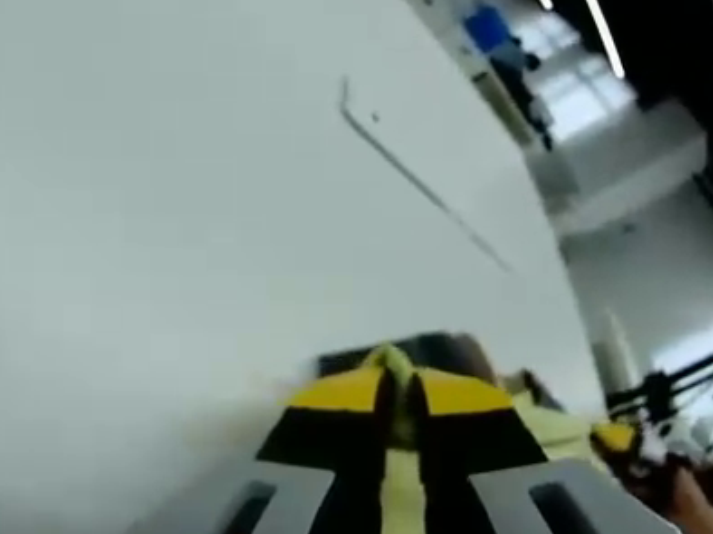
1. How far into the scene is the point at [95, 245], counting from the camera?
9.6 centimetres
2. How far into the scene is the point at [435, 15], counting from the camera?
175.6 centimetres
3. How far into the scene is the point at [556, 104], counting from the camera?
445.2 centimetres
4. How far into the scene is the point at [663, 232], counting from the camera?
355.4 centimetres
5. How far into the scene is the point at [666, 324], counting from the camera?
324.9 centimetres
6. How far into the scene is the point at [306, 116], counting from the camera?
21.2 centimetres
